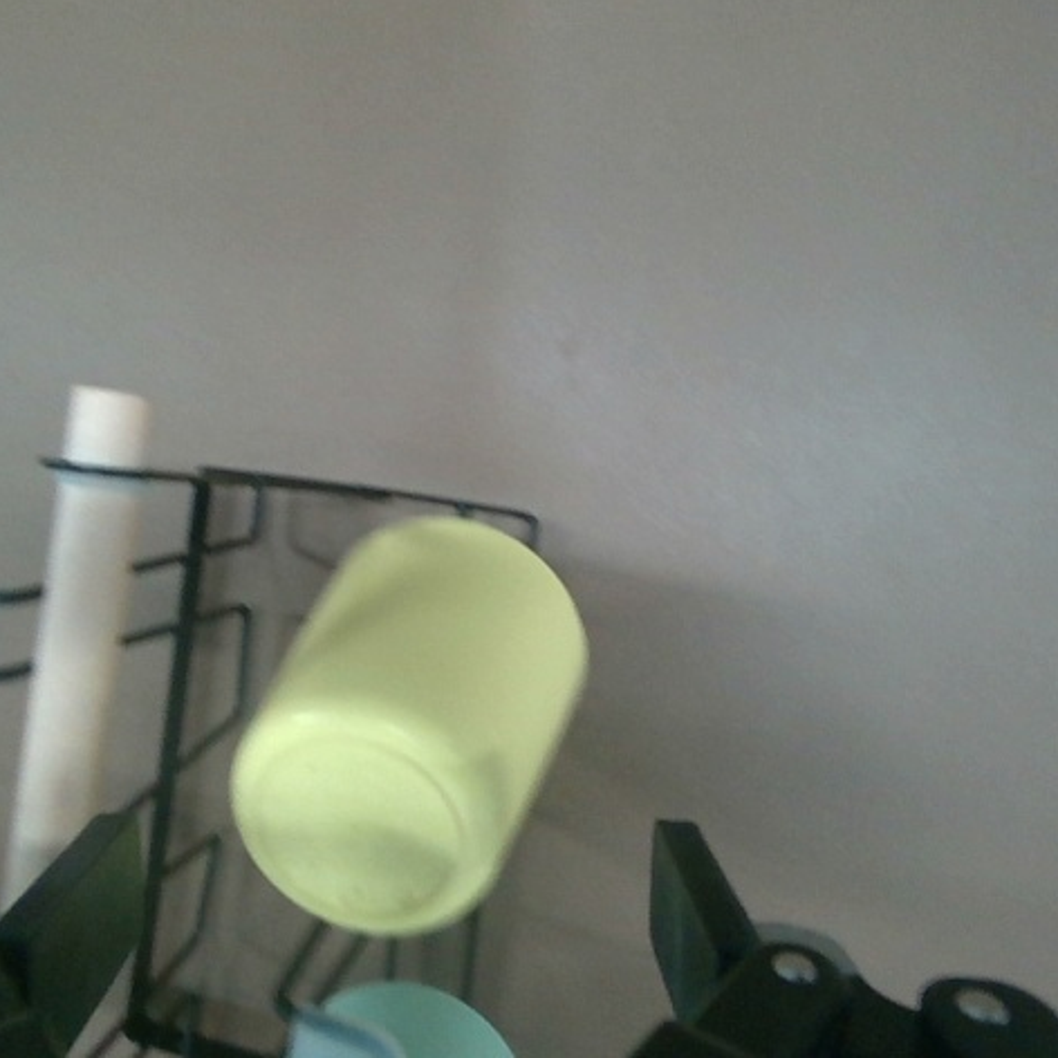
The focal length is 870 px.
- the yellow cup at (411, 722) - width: 5.8 cm.
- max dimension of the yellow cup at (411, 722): 9.7 cm.
